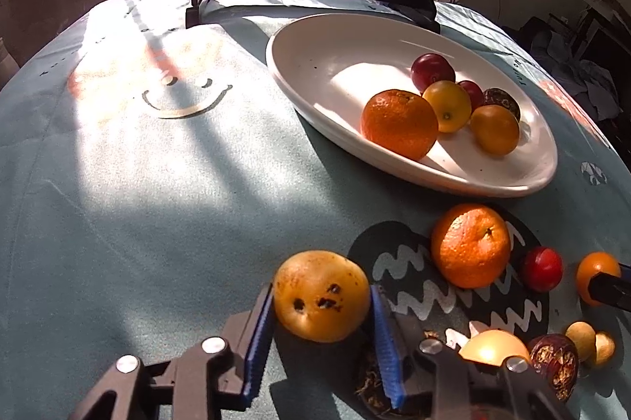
<question>Scanning this image left to right, as in English, would you reach the red plum before or after the centre?</question>
<answer>after</answer>
<question>Name the side of the spotted yellow fruit at (x=321, y=294) where the red plum isn't, left or right.</question>
<answer>left</answer>
<question>Suppose a hand passes sideways just in front of the lens, blocking the spotted yellow fruit at (x=321, y=294) earlier than the dark passion fruit at (x=553, y=362). From which side, right or left, did it enter?</question>
<answer>left</answer>
<question>If one sentence says the pale blue printed cloth at (x=128, y=198) is not left of centre and another says the pale blue printed cloth at (x=128, y=198) is not right of centre, which sentence is wrong, the second or the first?</question>
<answer>the first</answer>
<question>With image rows numbered from the top starting at zero, is the row number of the dark passion fruit at (x=553, y=362) larger than that of the red plum?</question>
<answer>yes</answer>
